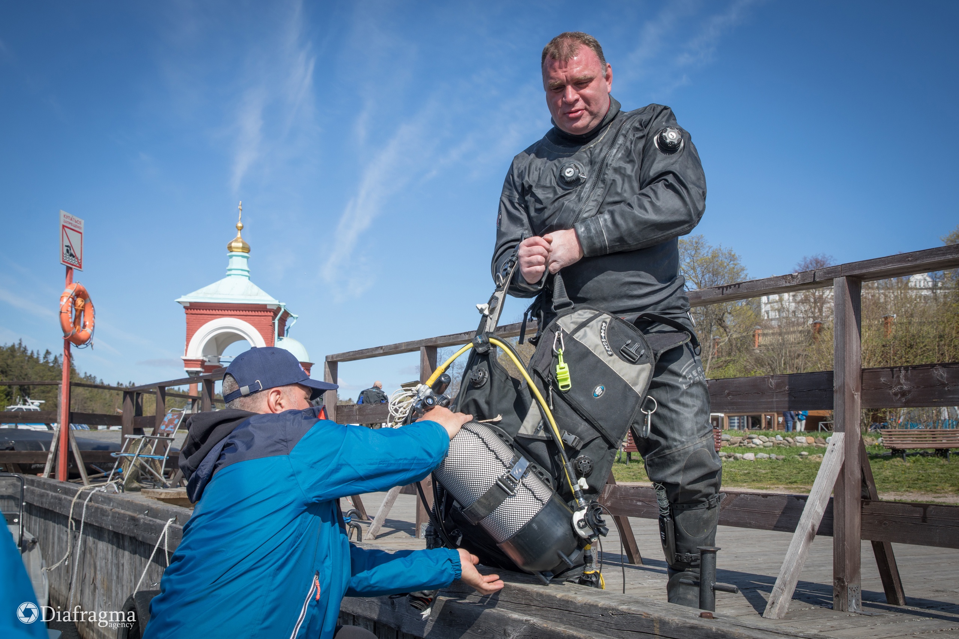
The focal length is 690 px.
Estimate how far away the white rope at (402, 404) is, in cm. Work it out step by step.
Edges: (404, 388), (397, 427)
True size ~ 13.6 cm
Apparent size = sqrt((404 - 397)**2 + (427 - 388)**2) = 40 px
Distance from the camera = focal length * true size / apparent size = 690 * 13.6 / 40 = 234.6 cm
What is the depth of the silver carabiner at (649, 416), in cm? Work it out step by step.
Edges: (652, 397), (641, 435)
True size ~ 13.1 cm
Apparent size = sqrt((652 - 641)**2 + (435 - 397)**2) = 40 px
Distance from the camera = focal length * true size / apparent size = 690 * 13.1 / 40 = 226.0 cm
